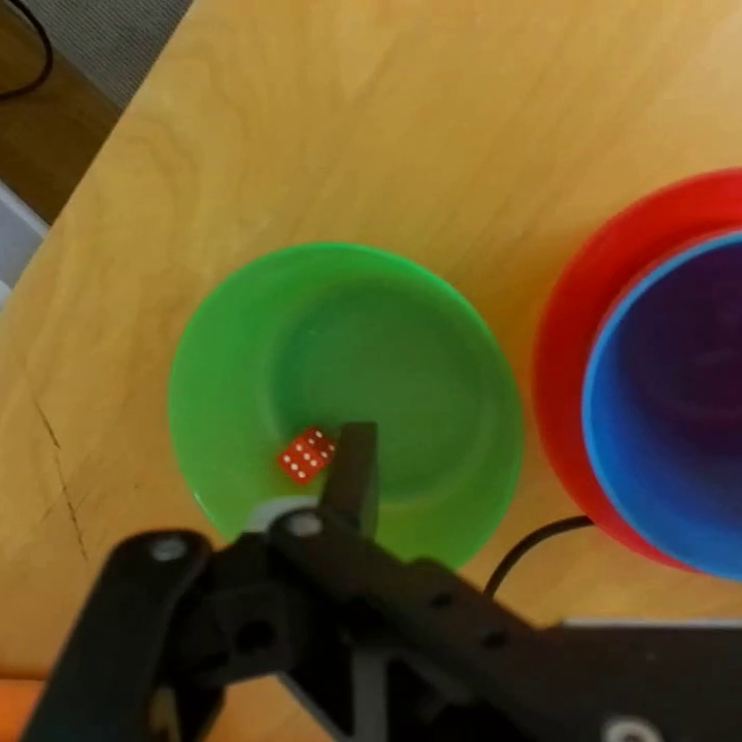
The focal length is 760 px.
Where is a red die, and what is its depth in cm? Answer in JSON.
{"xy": [310, 451], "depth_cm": 28.2}
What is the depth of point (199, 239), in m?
0.292
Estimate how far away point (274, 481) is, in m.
0.289
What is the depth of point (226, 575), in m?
0.110
